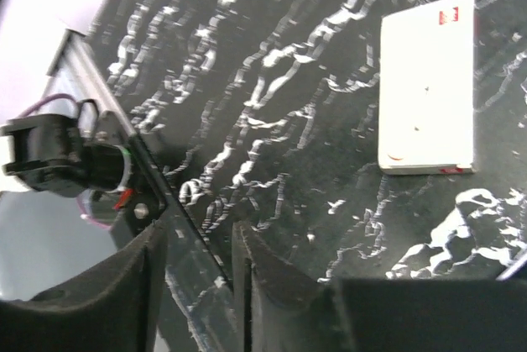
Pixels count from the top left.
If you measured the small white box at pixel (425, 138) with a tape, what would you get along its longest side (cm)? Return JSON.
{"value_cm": 11.3}
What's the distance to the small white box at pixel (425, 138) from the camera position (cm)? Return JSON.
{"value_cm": 23.6}
